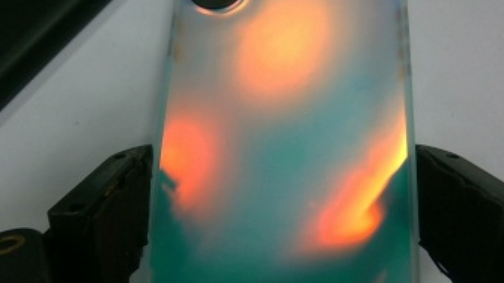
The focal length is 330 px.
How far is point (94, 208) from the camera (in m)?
0.064
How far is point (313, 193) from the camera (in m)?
0.088
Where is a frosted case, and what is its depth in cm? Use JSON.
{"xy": [282, 240], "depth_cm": 8.6}
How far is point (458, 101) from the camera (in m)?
0.108
